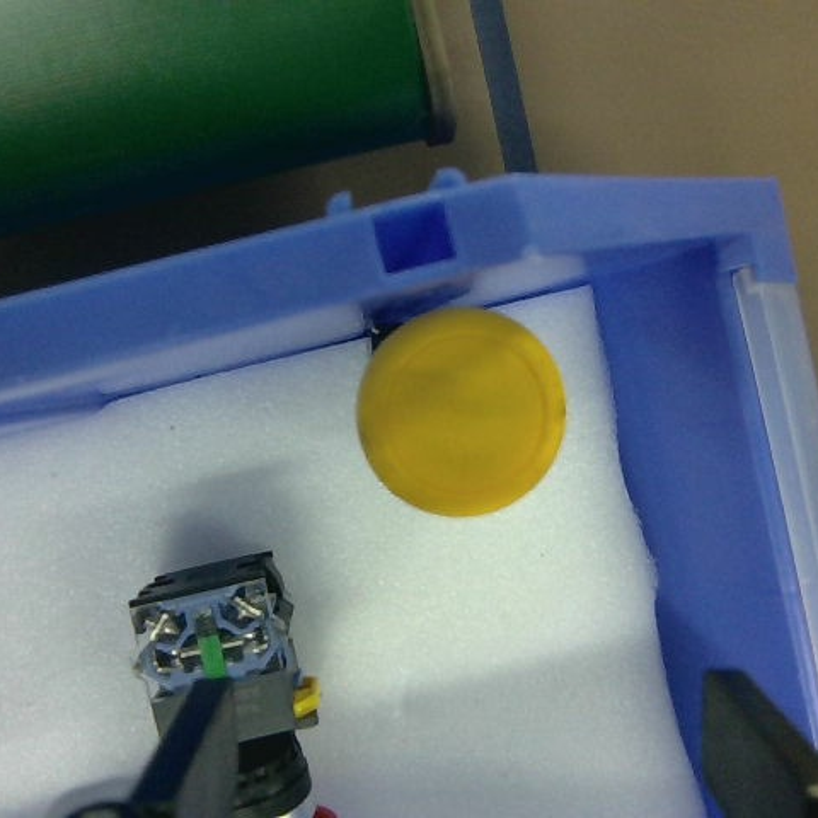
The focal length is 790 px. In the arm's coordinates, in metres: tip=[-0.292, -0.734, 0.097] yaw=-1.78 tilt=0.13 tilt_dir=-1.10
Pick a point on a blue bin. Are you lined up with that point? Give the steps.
Blue bin: at (287, 302)
Spot straight below the gripper: (427, 612)
Gap right in the picture ~ -0.031 m
Gap up in the picture ~ 0.074 m
Picture right, in the arm's axes = (cos(yaw), sin(yaw)) = (cos(-1.78), sin(-1.78)) = (-0.208, -0.978)
Picture up, in the arm's axes = (-sin(yaw), cos(yaw)) = (0.978, -0.208)
Move = gap right * picture right + gap up * picture up = -0.031 * (-0.208, -0.978) + 0.074 * (0.978, -0.208) = (0.079, 0.015) m
Goal = tip + move = (-0.292, -0.734) + (0.079, 0.015) = (-0.213, -0.719) m
Length of the move = sqrt(0.079**2 + 0.015**2) = 0.080 m
Lined up (within 0.02 m)? 0.080 >= 0.02, so no
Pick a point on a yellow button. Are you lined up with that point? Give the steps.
Yellow button: at (460, 401)
Spot straight below the gripper: (427, 612)
Gap right in the picture ~ -0.001 m
Gap up in the picture ~ 0.060 m
Picture right, in the arm's axes = (cos(yaw), sin(yaw)) = (cos(-1.78), sin(-1.78)) = (-0.208, -0.978)
Picture up, in the arm's axes = (-sin(yaw), cos(yaw)) = (0.978, -0.208)
Move = gap right * picture right + gap up * picture up = -0.001 * (-0.208, -0.978) + 0.060 * (0.978, -0.208) = (0.059, -0.012) m
Goal = tip + move = (-0.292, -0.734) + (0.059, -0.012) = (-0.233, -0.746) m
Length of the move = sqrt(0.059**2 + (-0.012)**2) = 0.060 m
Lined up (within 0.02 m)? 0.060 >= 0.02, so no
